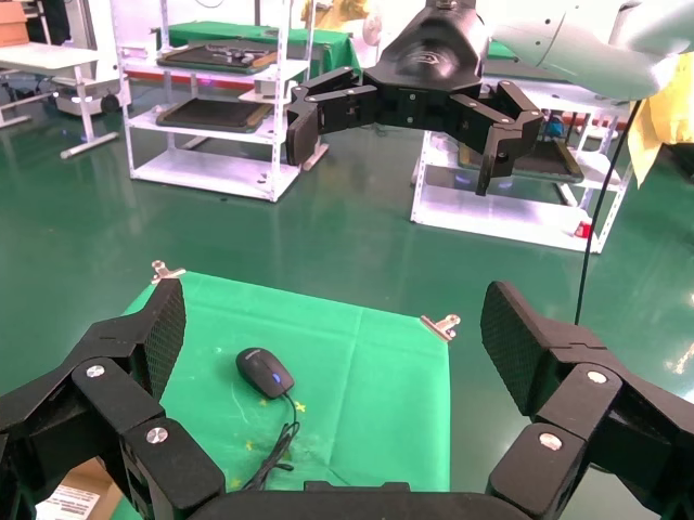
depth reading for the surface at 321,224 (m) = 2.56
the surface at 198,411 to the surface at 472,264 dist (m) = 1.91
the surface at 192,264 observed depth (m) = 2.14
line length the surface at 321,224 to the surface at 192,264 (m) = 0.75
